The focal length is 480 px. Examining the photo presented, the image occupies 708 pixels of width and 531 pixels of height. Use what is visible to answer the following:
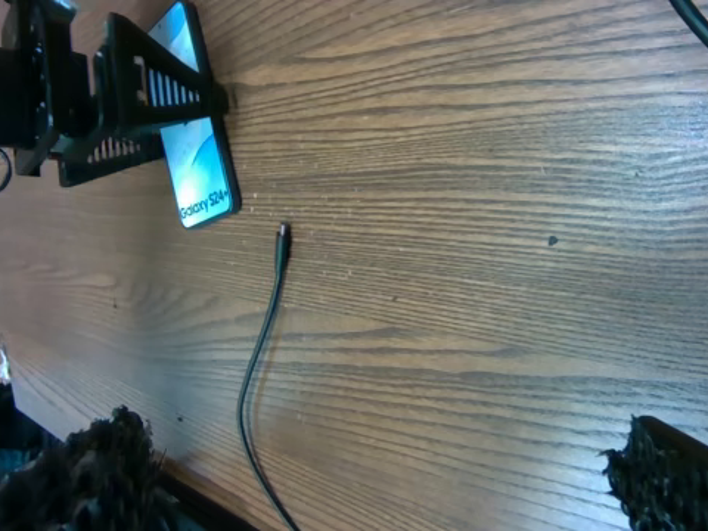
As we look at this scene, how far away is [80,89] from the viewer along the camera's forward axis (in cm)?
28.5

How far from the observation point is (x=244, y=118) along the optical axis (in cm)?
34.4

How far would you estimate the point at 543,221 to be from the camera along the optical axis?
0.703ft

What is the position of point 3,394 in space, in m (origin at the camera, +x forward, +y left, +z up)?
(0.909, 0.625, -0.231)

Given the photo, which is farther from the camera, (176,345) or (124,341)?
(124,341)

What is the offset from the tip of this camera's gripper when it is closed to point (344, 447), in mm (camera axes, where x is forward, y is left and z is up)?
(234, 14, -90)

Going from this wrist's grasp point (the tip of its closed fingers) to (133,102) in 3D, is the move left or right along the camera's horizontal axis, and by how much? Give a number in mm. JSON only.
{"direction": "left", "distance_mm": 134}

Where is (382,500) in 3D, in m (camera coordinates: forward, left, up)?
(0.313, -0.019, -0.155)

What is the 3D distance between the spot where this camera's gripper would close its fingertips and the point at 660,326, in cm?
15.2

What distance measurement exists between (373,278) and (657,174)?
159 millimetres

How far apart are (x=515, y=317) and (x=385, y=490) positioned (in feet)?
0.509

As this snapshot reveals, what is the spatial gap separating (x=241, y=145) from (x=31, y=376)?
25.78 inches

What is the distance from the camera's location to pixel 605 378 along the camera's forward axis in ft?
0.677

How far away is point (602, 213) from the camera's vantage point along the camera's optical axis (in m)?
0.196

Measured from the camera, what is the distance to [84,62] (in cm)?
29.1

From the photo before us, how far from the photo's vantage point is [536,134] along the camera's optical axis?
21.0 cm

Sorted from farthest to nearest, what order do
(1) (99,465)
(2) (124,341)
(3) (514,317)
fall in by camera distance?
(2) (124,341)
(3) (514,317)
(1) (99,465)

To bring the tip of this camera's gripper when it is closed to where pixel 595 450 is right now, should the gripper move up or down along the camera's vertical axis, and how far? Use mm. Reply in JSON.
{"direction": "down", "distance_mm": 53}

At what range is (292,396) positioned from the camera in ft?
1.174

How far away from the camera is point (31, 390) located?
794mm

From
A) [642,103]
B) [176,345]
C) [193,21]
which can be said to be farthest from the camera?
[176,345]

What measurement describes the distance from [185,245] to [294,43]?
203mm

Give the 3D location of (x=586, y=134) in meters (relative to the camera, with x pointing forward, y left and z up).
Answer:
(0.196, -0.100, 0.056)

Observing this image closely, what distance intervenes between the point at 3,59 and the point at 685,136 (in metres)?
0.348

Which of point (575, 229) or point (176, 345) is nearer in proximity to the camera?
point (575, 229)

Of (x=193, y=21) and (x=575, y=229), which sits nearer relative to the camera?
(x=575, y=229)

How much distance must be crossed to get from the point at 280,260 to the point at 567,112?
8.16 inches
